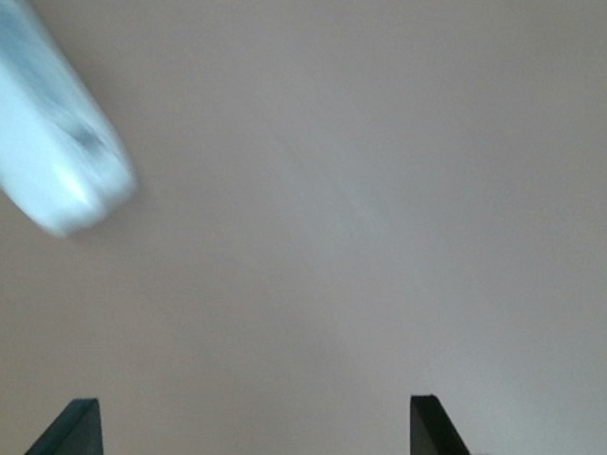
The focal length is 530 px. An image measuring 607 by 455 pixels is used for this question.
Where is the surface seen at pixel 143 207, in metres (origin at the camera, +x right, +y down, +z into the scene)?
(-0.123, -0.016, 0.399)

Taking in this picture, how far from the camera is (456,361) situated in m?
0.551

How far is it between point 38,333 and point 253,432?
0.220m

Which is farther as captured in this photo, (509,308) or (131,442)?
(509,308)

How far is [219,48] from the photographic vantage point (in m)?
0.372

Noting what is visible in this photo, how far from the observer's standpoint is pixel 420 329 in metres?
0.522

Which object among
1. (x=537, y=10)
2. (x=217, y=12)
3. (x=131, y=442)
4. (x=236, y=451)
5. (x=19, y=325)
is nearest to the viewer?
(x=217, y=12)

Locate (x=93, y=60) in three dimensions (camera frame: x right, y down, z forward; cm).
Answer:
(-14.4, -11.4, 35.1)

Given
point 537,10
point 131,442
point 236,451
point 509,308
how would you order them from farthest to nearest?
1. point 509,308
2. point 236,451
3. point 131,442
4. point 537,10

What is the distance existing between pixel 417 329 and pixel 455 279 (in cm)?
6.2

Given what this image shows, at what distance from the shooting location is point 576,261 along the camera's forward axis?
21.62 inches

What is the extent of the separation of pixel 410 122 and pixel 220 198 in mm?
169

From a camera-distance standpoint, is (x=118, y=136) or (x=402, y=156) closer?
(x=118, y=136)

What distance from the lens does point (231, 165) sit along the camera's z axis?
40.6cm

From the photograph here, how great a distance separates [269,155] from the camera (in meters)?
0.412

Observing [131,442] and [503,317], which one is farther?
[503,317]

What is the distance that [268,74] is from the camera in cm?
38.9

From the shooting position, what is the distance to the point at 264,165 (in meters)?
0.414

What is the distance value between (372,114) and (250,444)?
0.333 metres

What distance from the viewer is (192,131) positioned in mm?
388

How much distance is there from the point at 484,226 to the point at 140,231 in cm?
31.0

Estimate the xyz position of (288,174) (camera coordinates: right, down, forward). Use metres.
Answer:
(-0.012, -0.043, 0.423)

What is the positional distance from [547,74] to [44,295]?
0.458 meters
